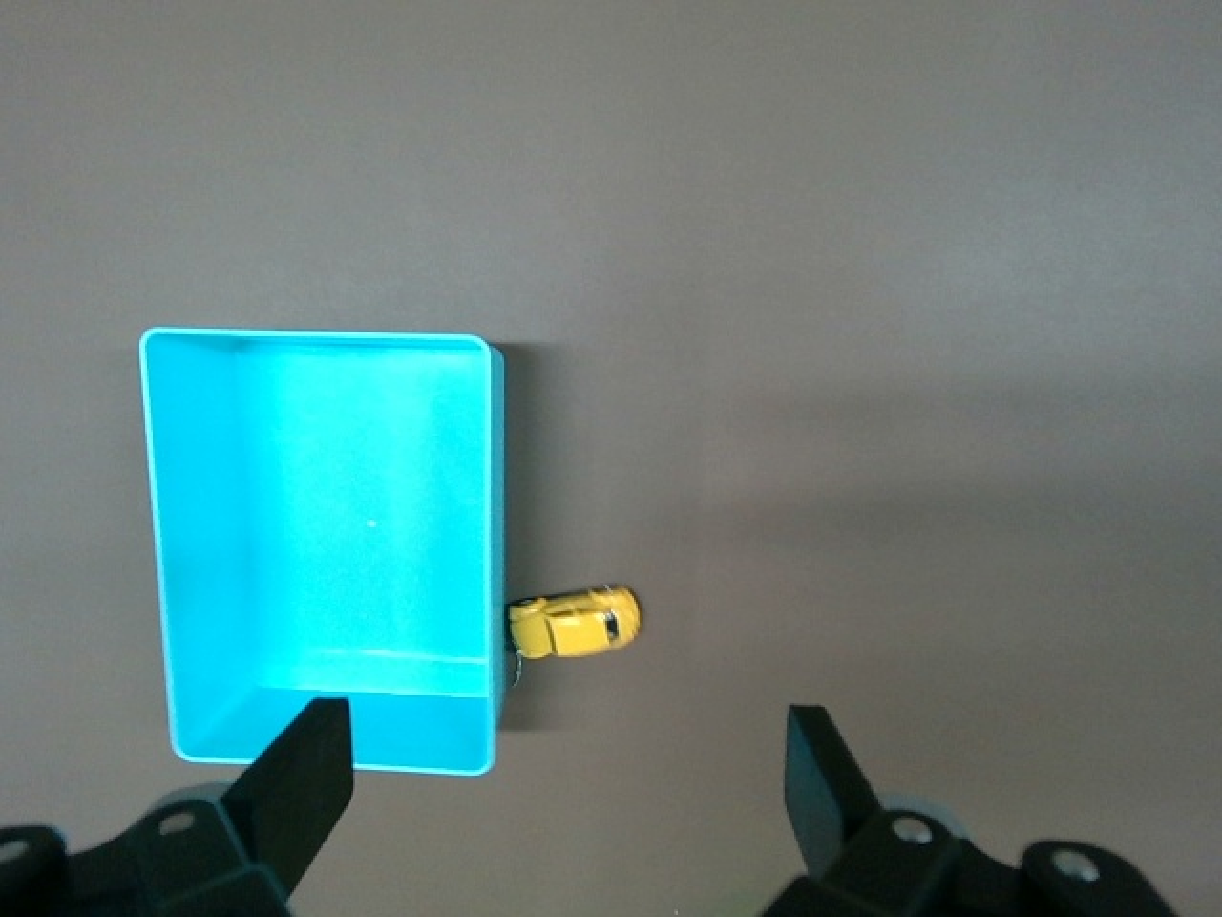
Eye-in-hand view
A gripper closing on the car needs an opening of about 5.0 centimetres.
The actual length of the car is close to 10.8 centimetres.
